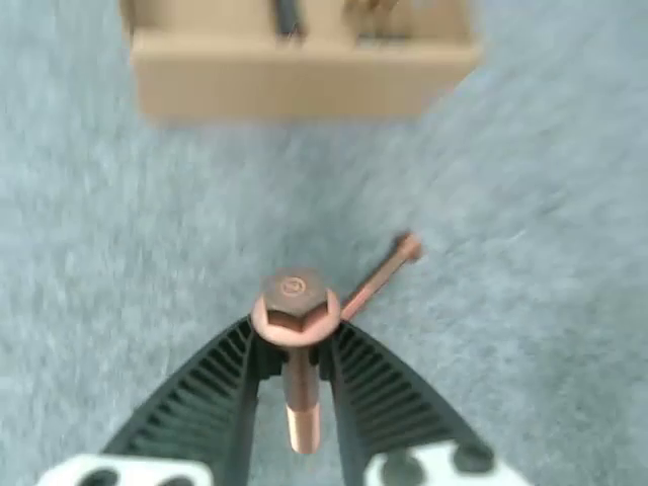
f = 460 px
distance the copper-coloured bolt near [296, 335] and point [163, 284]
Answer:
6.3 in.
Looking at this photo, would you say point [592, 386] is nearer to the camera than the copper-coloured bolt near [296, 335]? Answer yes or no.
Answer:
No.
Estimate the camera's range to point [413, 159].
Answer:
12.4 in.
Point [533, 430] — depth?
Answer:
11.6 in.
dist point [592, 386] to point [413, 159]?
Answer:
7.9 in.
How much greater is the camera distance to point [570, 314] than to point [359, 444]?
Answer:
9.6 in.
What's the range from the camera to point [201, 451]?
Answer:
3.0 in.
